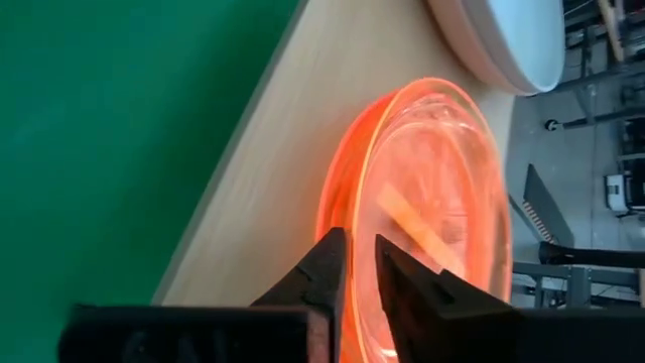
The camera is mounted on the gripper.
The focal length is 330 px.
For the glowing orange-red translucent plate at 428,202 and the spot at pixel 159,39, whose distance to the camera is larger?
the spot at pixel 159,39

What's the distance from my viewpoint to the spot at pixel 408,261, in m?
about 0.080 meters

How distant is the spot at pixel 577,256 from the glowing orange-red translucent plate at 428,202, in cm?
about 342.3 centimeters

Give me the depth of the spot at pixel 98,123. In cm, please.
about 20.5 centimeters

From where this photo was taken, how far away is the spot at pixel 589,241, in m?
about 3.478 meters

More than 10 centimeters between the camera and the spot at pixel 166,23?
yep

